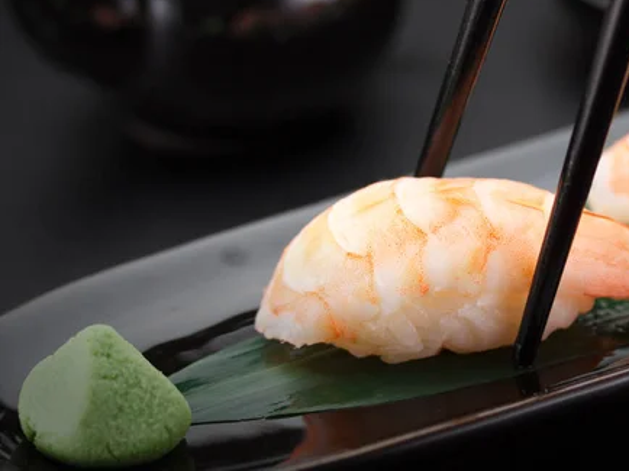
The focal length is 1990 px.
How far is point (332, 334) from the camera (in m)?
0.310
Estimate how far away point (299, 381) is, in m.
0.308
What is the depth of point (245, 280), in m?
0.337
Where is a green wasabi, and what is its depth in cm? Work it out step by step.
Pixel: (102, 403)
Edges: (22, 389), (190, 421)
Span in pixels = √((190 − 22)² + (421 − 389)²) = 171 px
Physical span ≈ 2.5 cm
Distance from the camera = focal length × physical span / span in pixels = 1990 × 2.5 / 171 = 29.1 cm
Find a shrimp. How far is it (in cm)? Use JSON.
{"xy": [455, 268], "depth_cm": 30.7}
